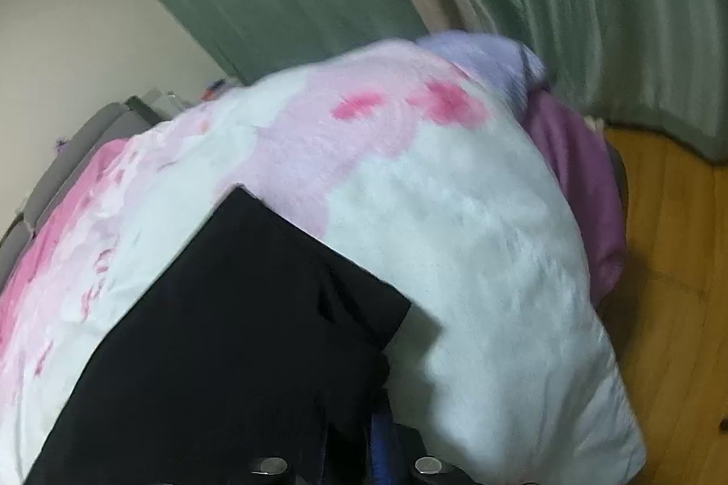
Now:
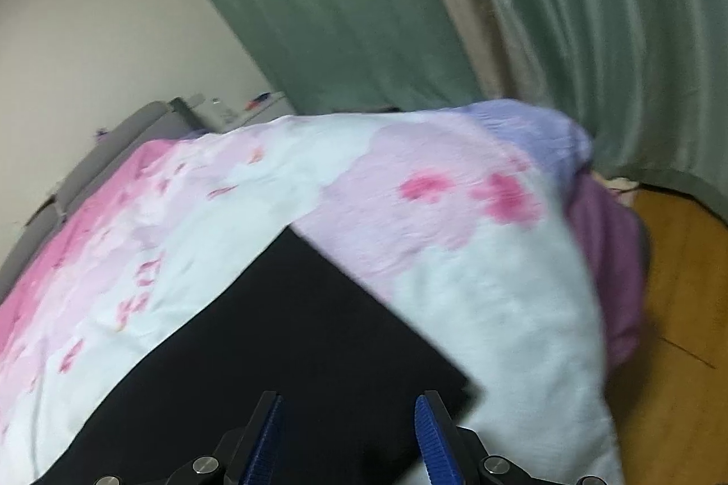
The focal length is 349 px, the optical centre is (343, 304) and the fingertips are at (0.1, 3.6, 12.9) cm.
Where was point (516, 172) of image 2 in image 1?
[456, 77]
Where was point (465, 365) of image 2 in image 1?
[420, 273]
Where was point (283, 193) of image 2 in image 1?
[222, 145]
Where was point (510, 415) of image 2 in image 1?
[483, 325]
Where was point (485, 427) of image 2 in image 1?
[454, 345]
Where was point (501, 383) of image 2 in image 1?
[467, 288]
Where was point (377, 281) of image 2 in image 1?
[312, 202]
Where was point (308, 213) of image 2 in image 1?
[246, 158]
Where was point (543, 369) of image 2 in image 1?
[515, 270]
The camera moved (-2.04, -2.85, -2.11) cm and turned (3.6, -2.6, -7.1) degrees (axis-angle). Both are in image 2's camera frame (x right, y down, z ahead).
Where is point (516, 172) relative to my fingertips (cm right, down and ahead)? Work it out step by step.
In image 1: (456, 77)
Lens distortion: too large to triangulate
Depth by eye ≈ 19.7 cm
Right of the camera ≈ 11.4 cm
Down from the camera ≈ -8.7 cm
From the fingertips = (right, down, depth) - fingertips = (11.4, -8.7, 19.7) - (0.1, 3.6, 12.9) = (11.3, -12.3, 6.8) cm
Between the fingers? no
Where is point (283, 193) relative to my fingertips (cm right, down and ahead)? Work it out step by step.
In image 1: (222, 145)
Lens distortion: too large to triangulate
Depth by eye ≈ 28.8 cm
Right of the camera ≈ -5.2 cm
Down from the camera ≈ -9.7 cm
From the fingertips = (right, down, depth) - fingertips = (-5.2, -9.7, 28.8) - (0.1, 3.6, 12.9) = (-5.3, -13.3, 15.9) cm
Between the fingers? no
